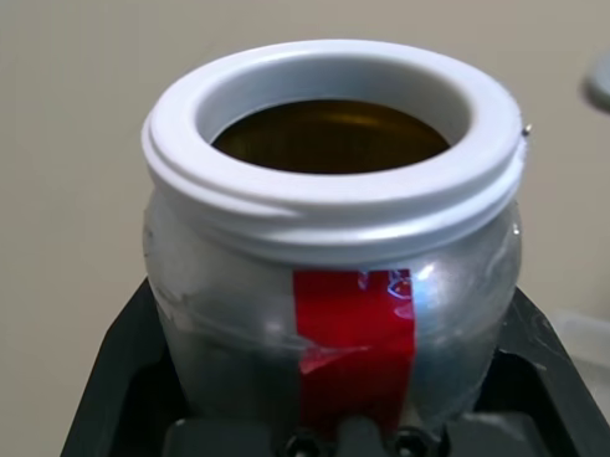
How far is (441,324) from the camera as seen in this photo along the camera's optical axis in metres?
0.066

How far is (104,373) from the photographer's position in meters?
0.077

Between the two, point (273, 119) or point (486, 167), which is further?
point (273, 119)

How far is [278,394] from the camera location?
0.225 ft

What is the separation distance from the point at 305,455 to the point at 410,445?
0.044ft

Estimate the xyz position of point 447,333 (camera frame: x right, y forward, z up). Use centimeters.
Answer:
(1.9, 6.7, -1.4)

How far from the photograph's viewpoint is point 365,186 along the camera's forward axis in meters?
0.061

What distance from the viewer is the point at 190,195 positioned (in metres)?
0.063

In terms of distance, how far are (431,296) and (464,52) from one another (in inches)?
12.86

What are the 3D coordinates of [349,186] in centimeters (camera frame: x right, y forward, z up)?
(0.5, 6.1, 0.5)

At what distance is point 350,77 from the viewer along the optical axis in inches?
3.52

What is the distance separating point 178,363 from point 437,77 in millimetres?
63

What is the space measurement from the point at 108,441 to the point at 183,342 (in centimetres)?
1.7

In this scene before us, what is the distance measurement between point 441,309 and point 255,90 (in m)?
0.050

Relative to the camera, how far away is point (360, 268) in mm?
64

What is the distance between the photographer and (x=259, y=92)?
0.288ft

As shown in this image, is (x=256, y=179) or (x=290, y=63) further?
(x=290, y=63)

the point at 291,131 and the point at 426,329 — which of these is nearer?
the point at 426,329

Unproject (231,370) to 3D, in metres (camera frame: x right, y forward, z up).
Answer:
(-0.011, 0.070, -0.020)

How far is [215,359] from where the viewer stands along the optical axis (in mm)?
70

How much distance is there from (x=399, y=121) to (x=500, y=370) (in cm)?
4.6
